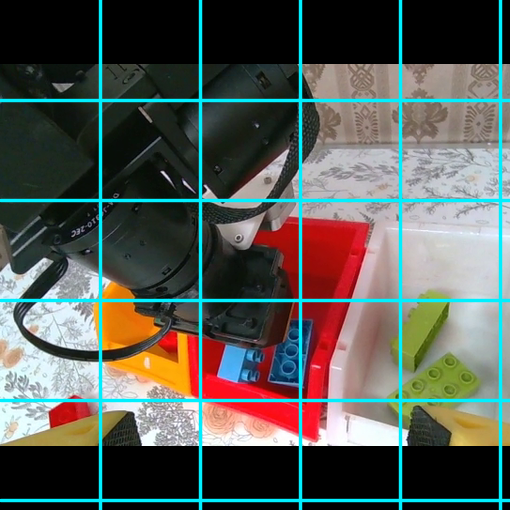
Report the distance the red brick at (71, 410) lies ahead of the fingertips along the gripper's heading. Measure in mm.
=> ~211 mm
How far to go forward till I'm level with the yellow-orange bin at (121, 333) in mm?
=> ~265 mm
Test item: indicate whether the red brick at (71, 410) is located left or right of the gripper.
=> left
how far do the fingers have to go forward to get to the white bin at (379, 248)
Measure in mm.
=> ~214 mm
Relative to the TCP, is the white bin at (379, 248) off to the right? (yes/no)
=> yes
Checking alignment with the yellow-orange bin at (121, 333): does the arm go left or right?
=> left
